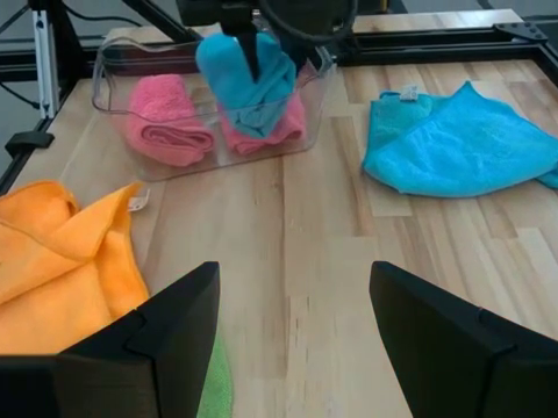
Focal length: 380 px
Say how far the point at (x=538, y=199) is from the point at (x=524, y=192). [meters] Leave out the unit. 0.015
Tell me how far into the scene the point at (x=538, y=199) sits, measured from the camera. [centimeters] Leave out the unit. 40.6
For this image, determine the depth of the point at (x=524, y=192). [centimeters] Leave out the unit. 41.3
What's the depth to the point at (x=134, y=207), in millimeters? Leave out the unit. 407
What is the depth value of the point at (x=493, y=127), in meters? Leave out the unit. 0.459
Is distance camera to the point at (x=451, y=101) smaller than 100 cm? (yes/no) Yes.
